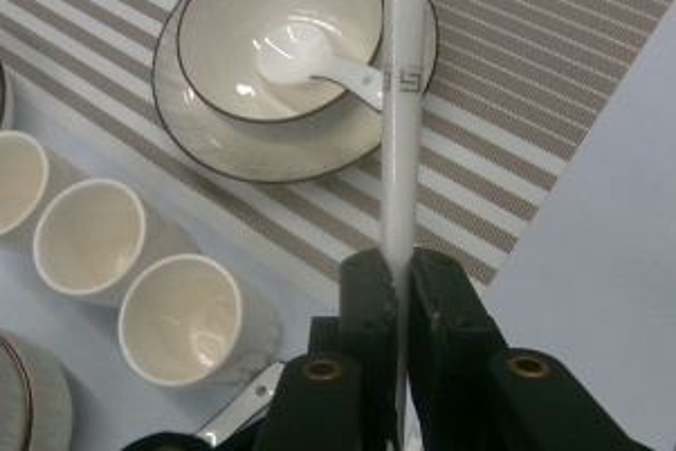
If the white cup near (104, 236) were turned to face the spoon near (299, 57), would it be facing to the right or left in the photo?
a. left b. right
b
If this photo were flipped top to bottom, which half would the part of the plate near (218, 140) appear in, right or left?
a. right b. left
b
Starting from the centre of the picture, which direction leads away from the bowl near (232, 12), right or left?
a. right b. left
a
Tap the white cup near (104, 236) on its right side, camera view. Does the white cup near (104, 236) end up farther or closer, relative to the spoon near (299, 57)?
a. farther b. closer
a
